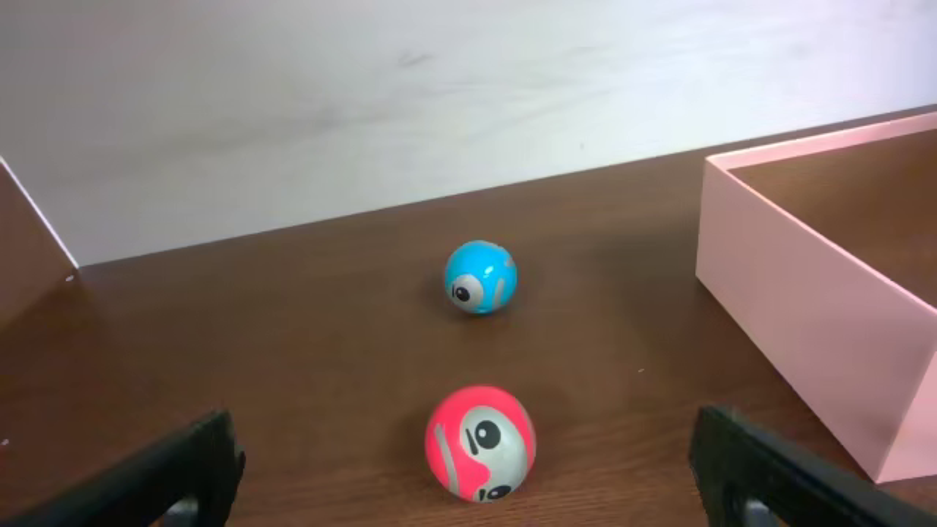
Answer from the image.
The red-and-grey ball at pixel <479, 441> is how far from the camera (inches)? 8.9 in
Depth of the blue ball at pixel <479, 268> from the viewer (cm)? 36.9 cm
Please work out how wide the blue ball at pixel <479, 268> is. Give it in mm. 58 mm
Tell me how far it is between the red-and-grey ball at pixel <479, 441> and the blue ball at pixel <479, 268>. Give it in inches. 6.4 in
